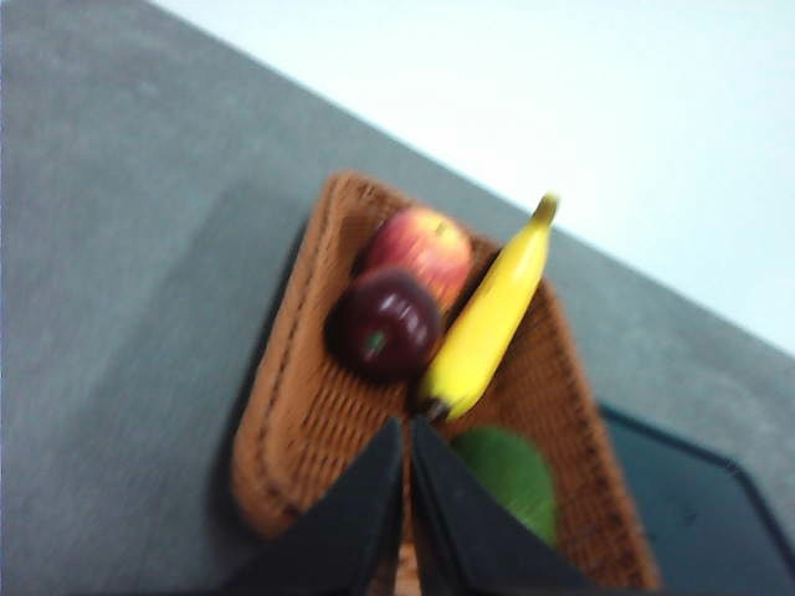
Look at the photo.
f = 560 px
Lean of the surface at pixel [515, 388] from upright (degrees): 20
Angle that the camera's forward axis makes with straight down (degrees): 60
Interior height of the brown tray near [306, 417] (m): 0.056
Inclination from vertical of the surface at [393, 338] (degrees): 19
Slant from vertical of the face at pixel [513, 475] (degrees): 75
